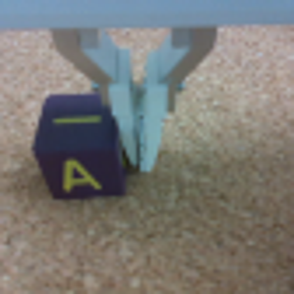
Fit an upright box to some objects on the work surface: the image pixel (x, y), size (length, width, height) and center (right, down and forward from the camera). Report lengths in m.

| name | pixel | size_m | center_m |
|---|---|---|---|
| dark purple cube | [75, 148] | [0.035, 0.033, 0.037] | [-0.028, 0.001, 0.169] |

